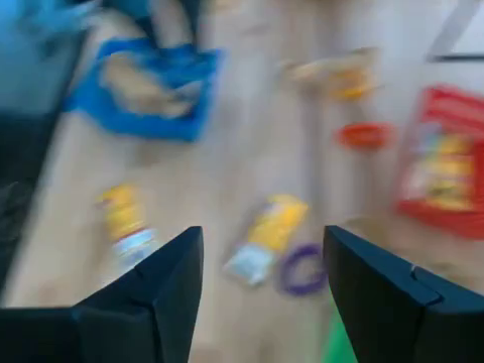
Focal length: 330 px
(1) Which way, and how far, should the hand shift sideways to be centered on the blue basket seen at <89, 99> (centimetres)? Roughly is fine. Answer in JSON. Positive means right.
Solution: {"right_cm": -19}
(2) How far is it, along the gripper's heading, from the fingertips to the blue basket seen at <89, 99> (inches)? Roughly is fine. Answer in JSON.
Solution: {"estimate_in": 12}
